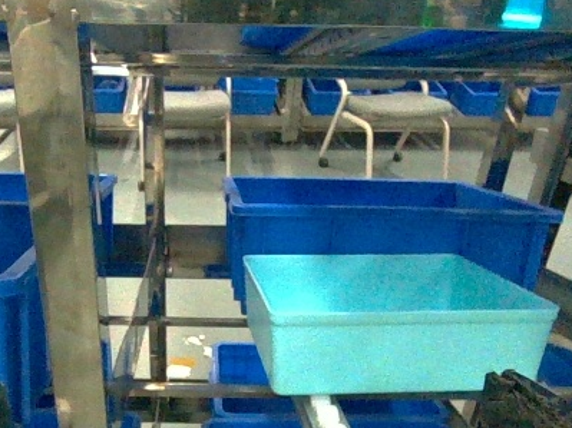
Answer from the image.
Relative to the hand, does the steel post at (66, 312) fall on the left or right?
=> left
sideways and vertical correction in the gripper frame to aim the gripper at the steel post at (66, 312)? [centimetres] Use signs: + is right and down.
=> [-9.9, 16.1]
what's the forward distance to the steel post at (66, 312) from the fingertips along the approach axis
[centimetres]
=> 25.4
